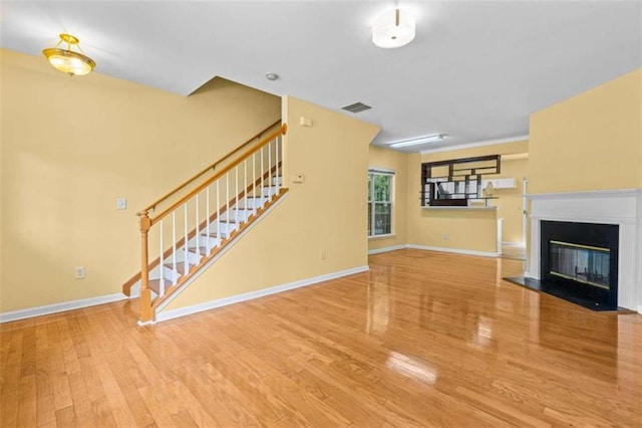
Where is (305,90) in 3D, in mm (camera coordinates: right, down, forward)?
(-203, -1603, 3691)

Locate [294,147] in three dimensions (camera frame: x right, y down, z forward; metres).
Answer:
(-0.37, -0.93, 3.96)

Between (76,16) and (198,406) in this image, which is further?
(76,16)

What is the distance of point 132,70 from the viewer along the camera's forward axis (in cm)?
315

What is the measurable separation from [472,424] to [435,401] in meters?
0.22

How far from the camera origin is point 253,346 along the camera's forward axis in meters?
2.30

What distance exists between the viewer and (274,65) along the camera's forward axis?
118 inches

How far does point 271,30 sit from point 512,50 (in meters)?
2.23

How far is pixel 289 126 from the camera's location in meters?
3.90

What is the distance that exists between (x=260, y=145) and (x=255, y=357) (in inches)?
97.7

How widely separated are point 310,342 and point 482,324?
1673 mm

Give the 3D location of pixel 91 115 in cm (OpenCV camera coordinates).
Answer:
(-261, -113, 323)

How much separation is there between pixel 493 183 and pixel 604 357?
240 inches

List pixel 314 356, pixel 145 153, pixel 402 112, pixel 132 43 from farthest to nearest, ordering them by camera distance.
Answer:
pixel 402 112
pixel 145 153
pixel 132 43
pixel 314 356

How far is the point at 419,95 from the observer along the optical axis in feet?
12.5

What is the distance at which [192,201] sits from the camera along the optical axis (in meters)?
3.95

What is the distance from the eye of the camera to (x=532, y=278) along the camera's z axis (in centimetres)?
429

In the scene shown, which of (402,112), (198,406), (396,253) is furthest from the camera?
(396,253)

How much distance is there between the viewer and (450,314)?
2.96 meters

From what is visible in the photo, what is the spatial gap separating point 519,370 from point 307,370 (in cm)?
146

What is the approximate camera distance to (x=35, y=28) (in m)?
2.41

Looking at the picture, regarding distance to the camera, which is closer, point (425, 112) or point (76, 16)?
point (76, 16)

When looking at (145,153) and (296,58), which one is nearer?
(296,58)
